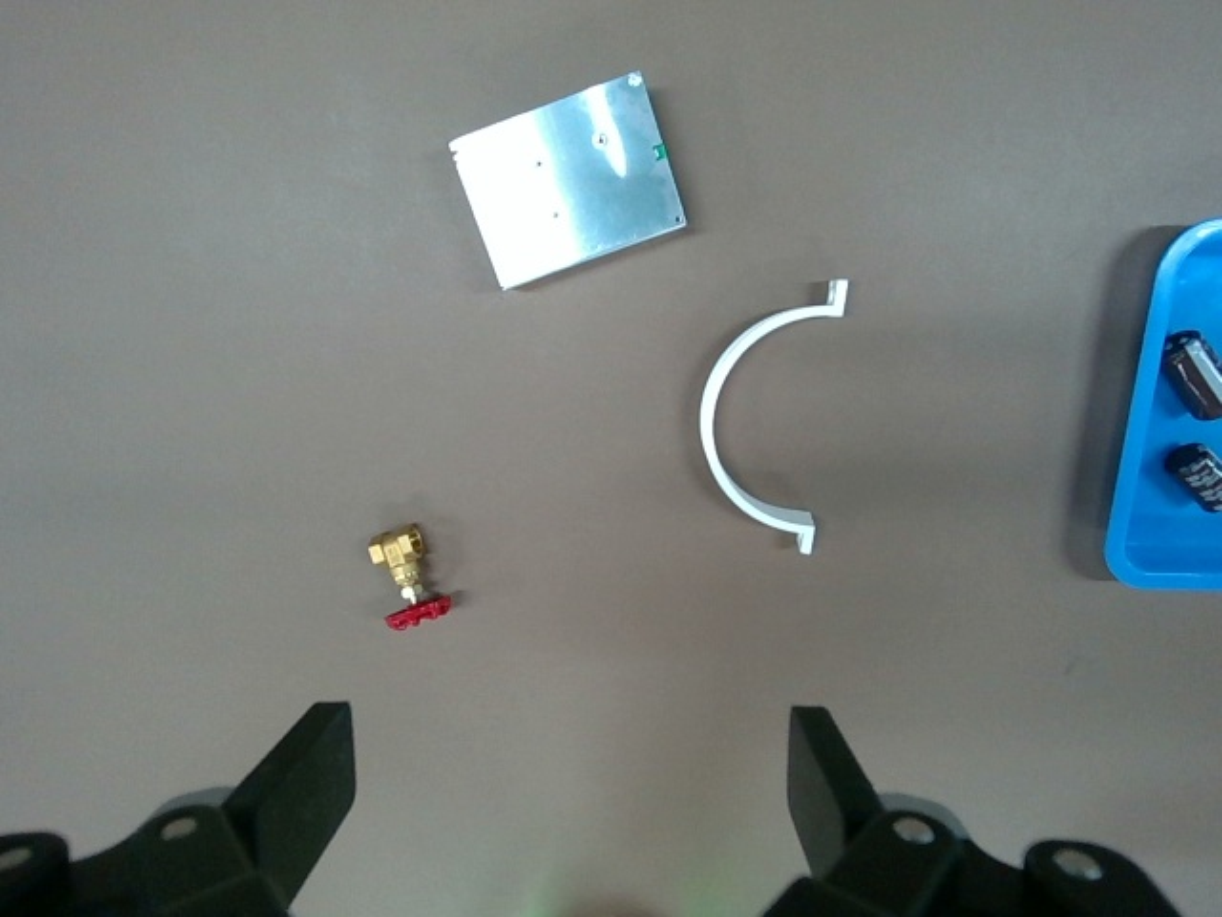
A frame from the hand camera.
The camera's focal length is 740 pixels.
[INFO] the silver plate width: 5 inches.
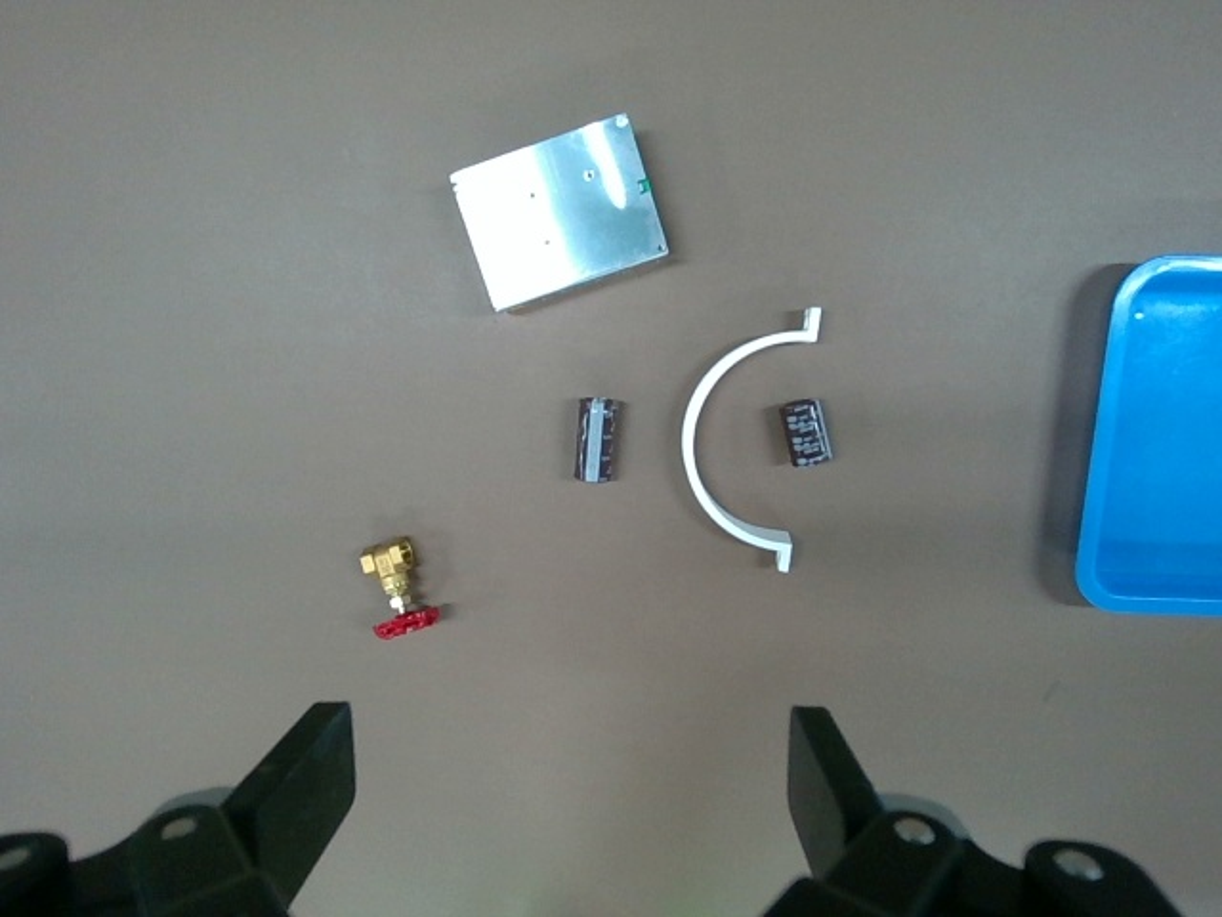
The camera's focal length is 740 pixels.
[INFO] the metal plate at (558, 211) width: 5 inches.
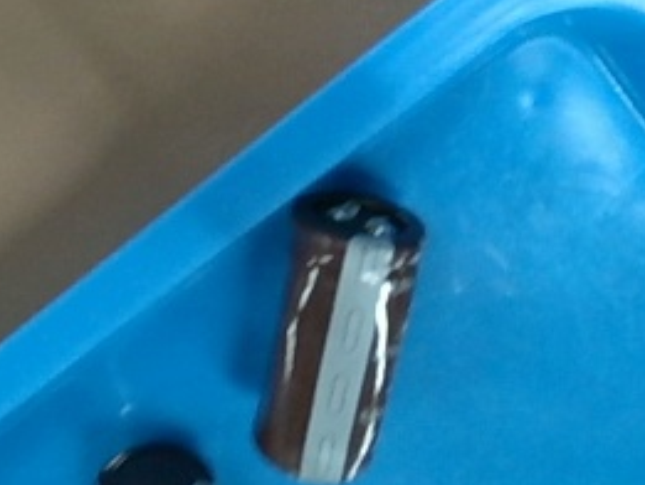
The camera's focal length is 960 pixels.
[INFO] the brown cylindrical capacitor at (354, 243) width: 1 inch.
